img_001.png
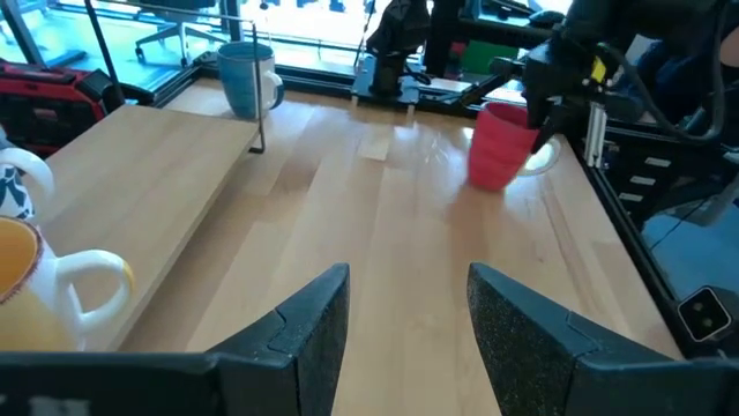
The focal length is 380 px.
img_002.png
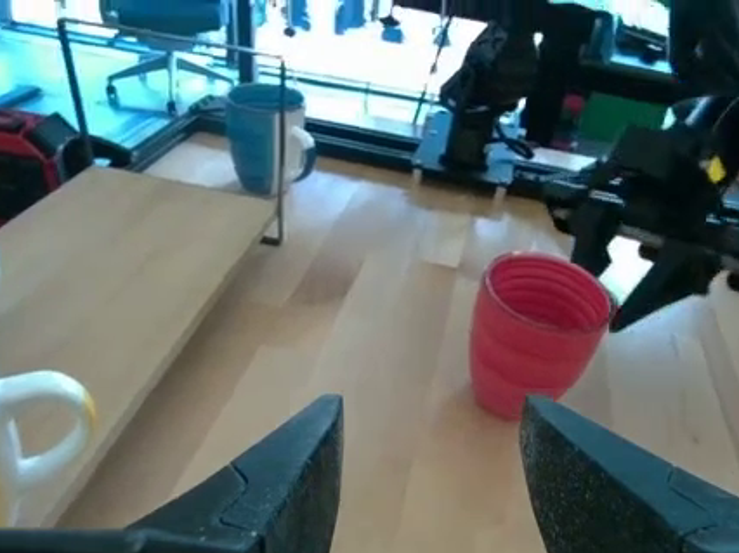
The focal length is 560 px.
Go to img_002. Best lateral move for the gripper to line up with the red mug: right.
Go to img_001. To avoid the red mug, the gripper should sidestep left.
